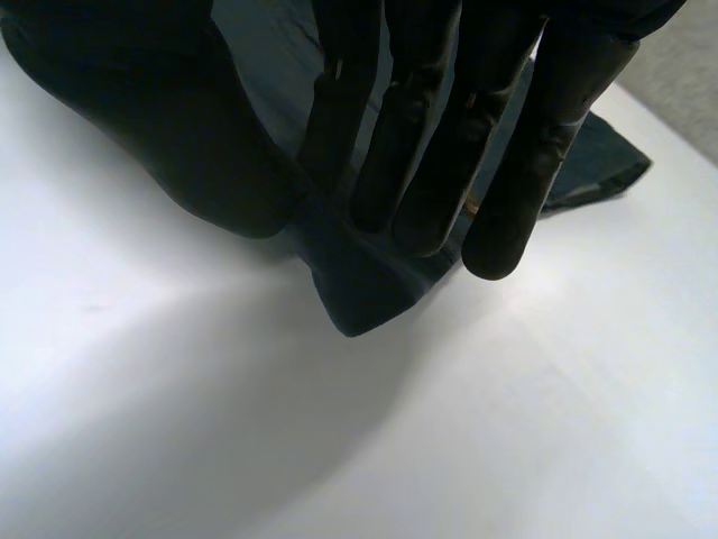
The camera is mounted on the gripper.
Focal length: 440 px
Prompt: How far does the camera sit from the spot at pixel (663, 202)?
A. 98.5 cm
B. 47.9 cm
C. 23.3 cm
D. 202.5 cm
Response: B

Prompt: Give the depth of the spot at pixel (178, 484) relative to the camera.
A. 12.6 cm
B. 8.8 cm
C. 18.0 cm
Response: C

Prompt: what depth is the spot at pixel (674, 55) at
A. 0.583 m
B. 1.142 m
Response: A

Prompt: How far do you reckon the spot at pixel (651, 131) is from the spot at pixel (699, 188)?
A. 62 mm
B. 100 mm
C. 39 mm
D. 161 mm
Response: B

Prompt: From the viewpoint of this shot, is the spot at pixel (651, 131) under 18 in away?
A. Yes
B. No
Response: B

